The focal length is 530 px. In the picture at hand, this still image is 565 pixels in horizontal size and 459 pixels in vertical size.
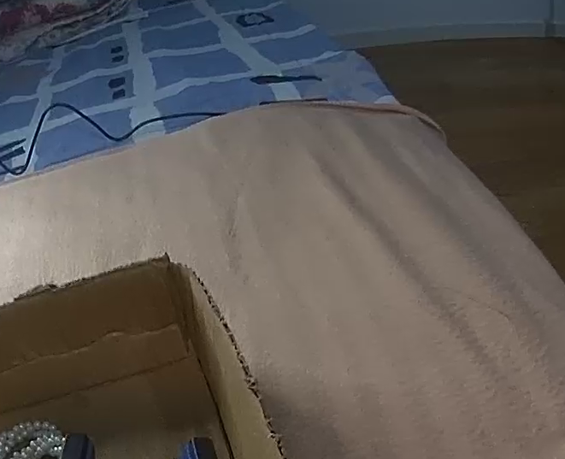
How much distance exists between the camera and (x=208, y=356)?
0.752ft

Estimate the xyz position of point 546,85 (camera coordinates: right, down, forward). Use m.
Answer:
(0.787, -0.429, 1.353)

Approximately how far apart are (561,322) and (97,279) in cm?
25.6

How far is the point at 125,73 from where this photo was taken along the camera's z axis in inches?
27.53

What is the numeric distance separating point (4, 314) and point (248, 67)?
0.507 metres

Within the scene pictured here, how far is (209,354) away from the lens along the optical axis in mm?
224

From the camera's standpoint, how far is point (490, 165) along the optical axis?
1.040 meters

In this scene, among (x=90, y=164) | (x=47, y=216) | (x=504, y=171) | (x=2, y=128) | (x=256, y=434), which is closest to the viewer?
(x=256, y=434)

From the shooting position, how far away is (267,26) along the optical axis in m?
0.808

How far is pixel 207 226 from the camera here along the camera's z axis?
35.9cm

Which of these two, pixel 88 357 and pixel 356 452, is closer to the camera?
pixel 356 452

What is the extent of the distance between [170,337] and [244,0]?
888mm

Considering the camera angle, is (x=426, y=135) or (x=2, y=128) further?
(x=2, y=128)

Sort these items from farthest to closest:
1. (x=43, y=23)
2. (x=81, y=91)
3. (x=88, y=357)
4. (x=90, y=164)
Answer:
(x=43, y=23) > (x=81, y=91) > (x=90, y=164) > (x=88, y=357)

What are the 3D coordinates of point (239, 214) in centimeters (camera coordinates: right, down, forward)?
(-2.9, -1.0, 36.6)

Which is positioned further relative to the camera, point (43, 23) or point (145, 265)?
point (43, 23)

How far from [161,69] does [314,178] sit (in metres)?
0.387

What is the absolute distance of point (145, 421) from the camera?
22.9 centimetres

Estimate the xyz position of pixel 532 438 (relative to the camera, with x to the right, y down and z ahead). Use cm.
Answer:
(12.5, 8.9, 21.6)

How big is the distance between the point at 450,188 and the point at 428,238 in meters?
0.070

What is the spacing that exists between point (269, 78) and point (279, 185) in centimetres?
24.9

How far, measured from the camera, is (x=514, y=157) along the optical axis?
1.059 metres

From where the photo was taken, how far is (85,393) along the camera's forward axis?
243 mm
